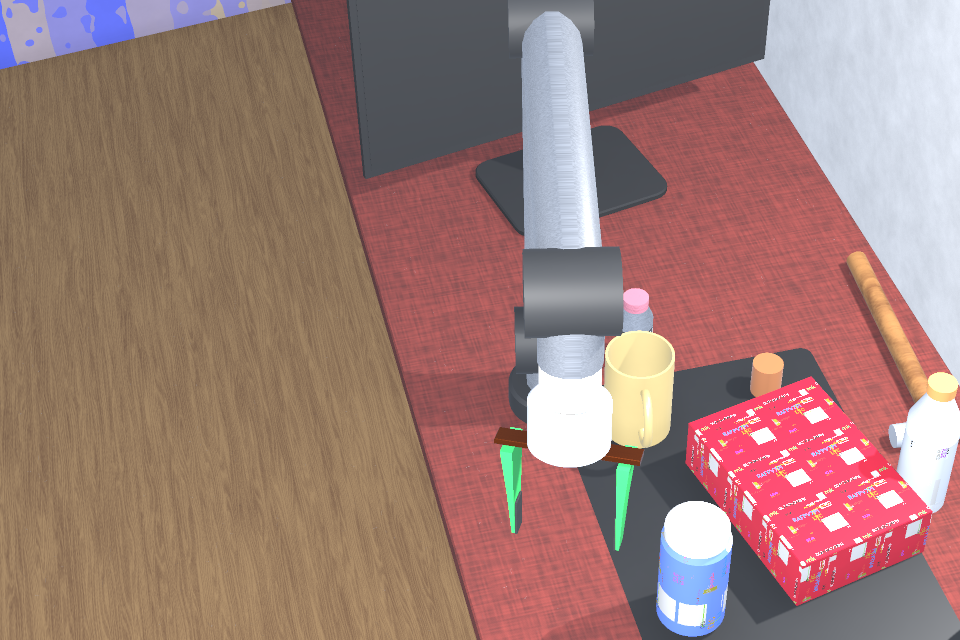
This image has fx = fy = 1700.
**In this image, is the mug located at column 640, row 395 over 400 centimeters away from the camera? True or false?**
False

**How far back from the hammer located at column 889, row 335 is the surface at column 45, row 187 along the optical axis?**
About 154 centimeters

**Length of the straight line joining the box located at column 807, row 489 and the cylinder located at column 766, row 374?**
About 20 centimeters

**Need depth of the surface at column 623, row 403 from the camera.**
About 187 centimeters

**Does the camera see the box located at column 807, row 489 from a shorter distance than the surface at column 947, row 193? True or false?**
True

**So is the cylinder located at column 766, row 374 further from the camera than 400 centimeters, would you say? True or false?**
False

**Not the pixel distance, the real one: how far is the hammer located at column 889, row 335 from the surface at column 623, row 403?**
About 36 centimeters

**How far is the mug located at column 640, row 395 to the surface at column 707, row 437?**
About 9 centimeters

